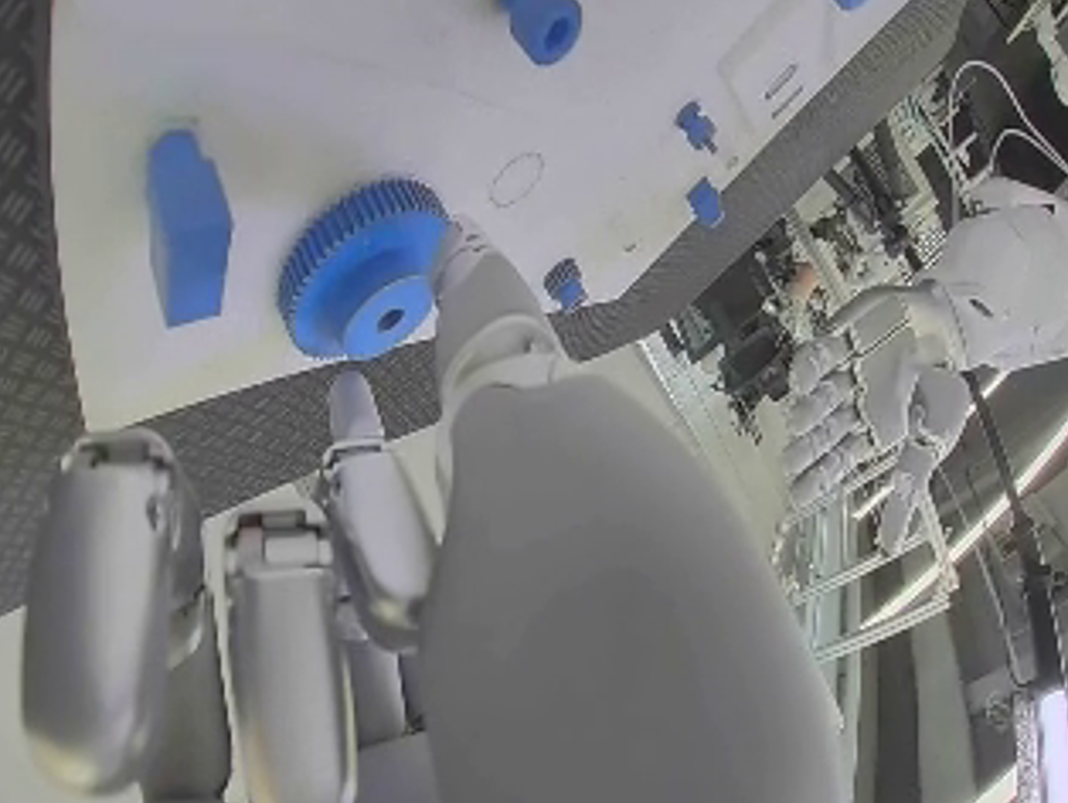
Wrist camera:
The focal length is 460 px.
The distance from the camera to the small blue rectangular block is 6.6 centimeters.
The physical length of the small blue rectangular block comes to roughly 3.1 centimeters.
